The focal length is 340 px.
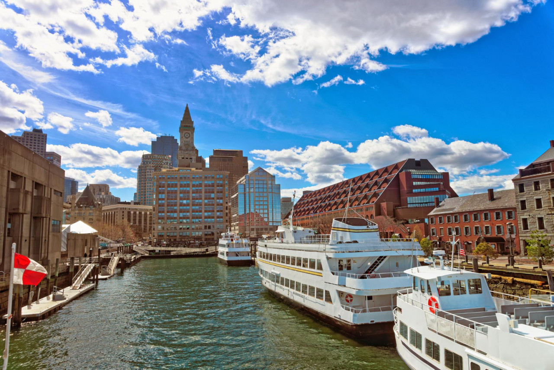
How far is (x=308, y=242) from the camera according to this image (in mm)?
35156

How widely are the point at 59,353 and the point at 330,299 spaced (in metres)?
18.5

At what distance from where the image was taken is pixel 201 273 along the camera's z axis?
63.8 metres

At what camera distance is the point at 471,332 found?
13828 mm

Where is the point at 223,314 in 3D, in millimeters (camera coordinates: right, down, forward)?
(-4926, 11850, 31188)

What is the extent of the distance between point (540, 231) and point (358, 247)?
40742mm

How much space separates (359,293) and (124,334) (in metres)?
17.8

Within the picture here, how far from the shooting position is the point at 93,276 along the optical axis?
56.0m

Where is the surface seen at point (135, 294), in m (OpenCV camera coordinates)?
(-17.42, 13.49, 41.94)

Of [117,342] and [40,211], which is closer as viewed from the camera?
[117,342]

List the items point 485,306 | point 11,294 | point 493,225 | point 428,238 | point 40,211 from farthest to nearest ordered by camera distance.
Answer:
point 428,238 > point 493,225 > point 40,211 > point 485,306 > point 11,294

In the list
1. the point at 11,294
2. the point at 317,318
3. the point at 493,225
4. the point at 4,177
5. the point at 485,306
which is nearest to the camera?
the point at 11,294

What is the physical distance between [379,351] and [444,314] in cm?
629

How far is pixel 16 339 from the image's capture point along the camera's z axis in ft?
79.1

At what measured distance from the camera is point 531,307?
598 inches

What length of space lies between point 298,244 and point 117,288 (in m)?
29.4

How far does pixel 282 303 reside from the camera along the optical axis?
3522 cm

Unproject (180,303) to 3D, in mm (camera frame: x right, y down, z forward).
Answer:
(-10314, 12621, 36375)

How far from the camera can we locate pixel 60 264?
50.1 meters

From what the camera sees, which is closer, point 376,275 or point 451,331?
point 451,331

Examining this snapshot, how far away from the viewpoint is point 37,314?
28.8m

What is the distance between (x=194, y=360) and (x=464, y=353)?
1483 cm
